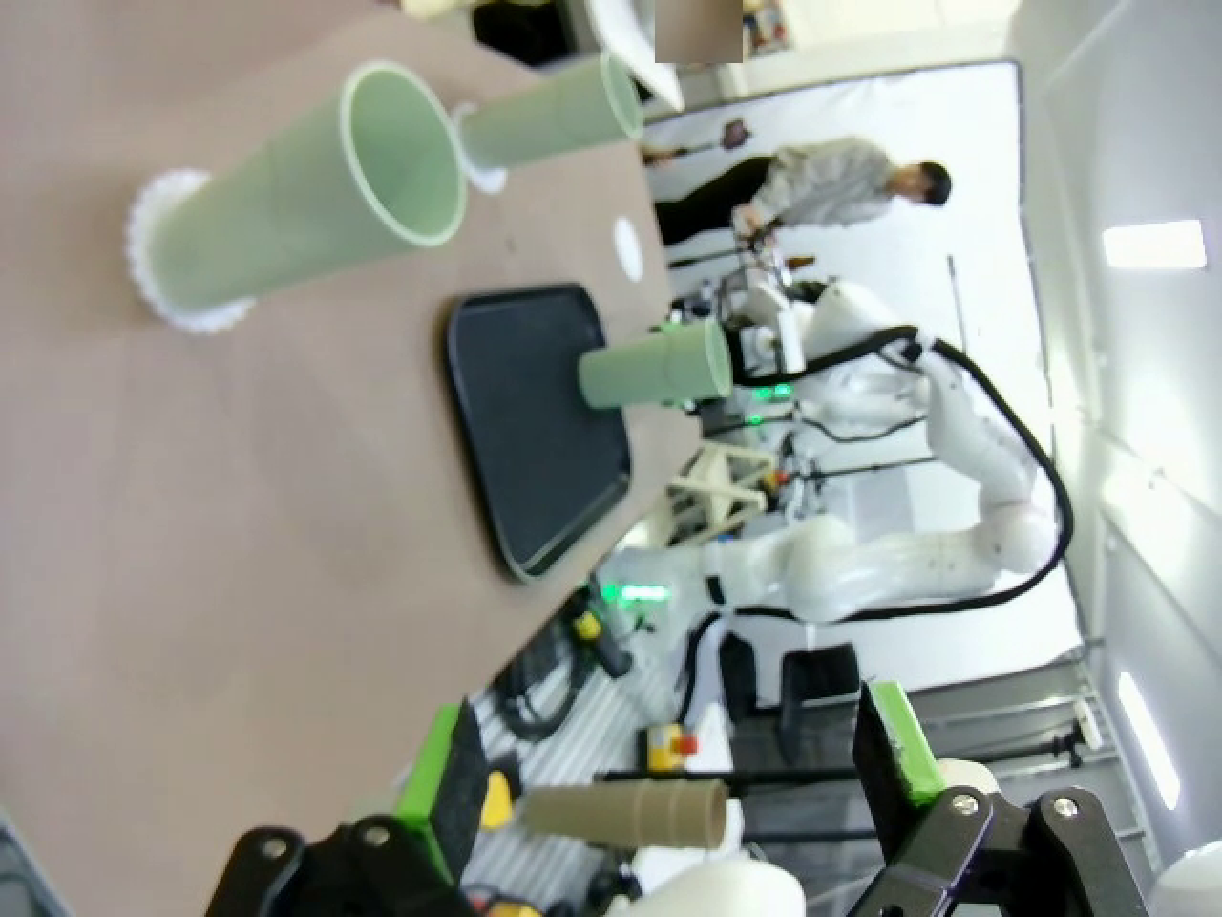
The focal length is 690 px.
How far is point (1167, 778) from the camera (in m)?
2.460
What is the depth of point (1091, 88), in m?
2.270
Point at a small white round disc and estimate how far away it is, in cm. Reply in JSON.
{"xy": [625, 243], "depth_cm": 102.3}
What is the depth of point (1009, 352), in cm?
310.6
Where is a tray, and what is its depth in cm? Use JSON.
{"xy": [535, 419], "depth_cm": 69.7}
